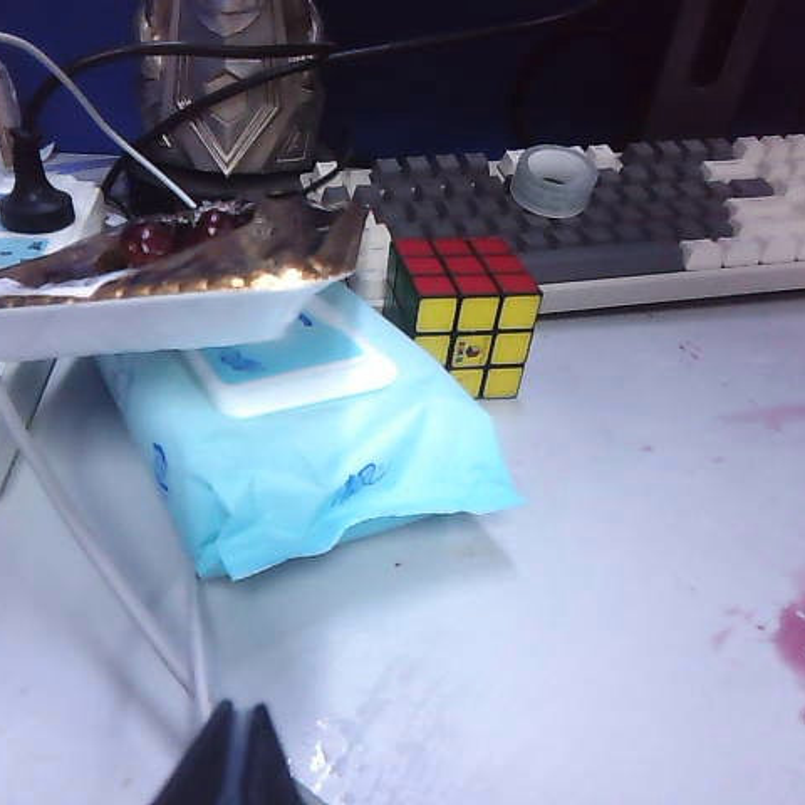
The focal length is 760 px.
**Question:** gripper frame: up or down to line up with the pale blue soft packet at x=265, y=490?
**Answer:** down

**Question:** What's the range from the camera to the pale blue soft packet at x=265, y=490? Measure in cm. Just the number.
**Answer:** 23.7

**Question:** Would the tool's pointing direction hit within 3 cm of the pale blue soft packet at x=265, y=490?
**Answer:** no

